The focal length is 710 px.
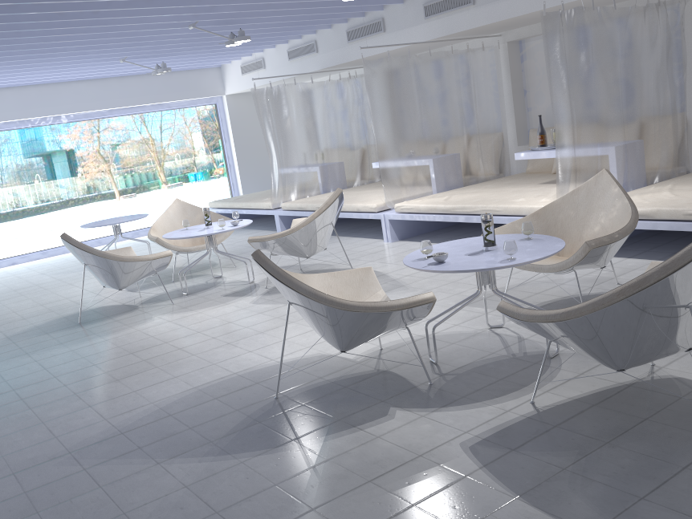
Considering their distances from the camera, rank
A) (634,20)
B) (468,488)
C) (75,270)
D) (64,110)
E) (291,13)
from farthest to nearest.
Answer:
(64,110) > (75,270) > (291,13) > (634,20) > (468,488)

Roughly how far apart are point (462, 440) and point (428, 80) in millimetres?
5390

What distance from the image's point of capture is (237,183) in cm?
1202

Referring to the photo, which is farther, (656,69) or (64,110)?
(64,110)

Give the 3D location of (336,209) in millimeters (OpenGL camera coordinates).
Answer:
(-79, 422, -6024)

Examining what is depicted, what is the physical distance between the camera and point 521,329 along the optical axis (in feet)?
13.3

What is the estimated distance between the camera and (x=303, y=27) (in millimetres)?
8740

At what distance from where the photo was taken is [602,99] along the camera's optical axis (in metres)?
5.73

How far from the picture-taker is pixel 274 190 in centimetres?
913

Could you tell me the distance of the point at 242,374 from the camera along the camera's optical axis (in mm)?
3992

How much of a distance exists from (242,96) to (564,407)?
9.78 metres

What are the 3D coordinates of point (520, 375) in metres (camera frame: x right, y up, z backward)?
(0.83, -0.55, -3.41)

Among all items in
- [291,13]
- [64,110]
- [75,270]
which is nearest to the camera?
[291,13]

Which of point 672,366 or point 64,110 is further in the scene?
point 64,110

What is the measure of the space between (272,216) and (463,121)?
13.5 ft

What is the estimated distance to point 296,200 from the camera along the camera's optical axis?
29.8 feet

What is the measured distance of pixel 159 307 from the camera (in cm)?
596

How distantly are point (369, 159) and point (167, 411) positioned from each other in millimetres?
6793

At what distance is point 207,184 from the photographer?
1347 cm

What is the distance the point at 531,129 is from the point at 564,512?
6.42 m

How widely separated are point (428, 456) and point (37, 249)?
10570 millimetres

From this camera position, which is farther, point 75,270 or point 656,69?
point 75,270

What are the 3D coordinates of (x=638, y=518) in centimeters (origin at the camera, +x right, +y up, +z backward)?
(88, -78, -218)
